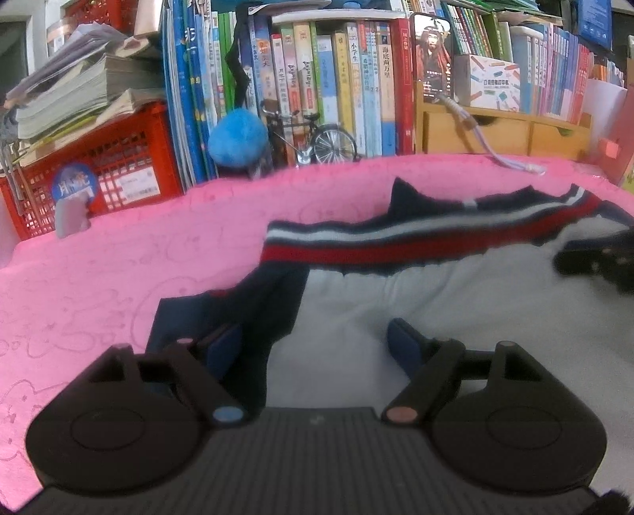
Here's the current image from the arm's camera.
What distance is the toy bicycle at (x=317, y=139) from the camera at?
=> That's 399 mm.
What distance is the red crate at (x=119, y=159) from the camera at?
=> That's 324 mm.
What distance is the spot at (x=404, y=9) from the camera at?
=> That's 340 mm.
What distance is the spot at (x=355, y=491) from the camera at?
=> That's 38 mm.
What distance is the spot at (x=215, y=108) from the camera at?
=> That's 339 mm.
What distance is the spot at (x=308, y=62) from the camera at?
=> That's 358 mm.
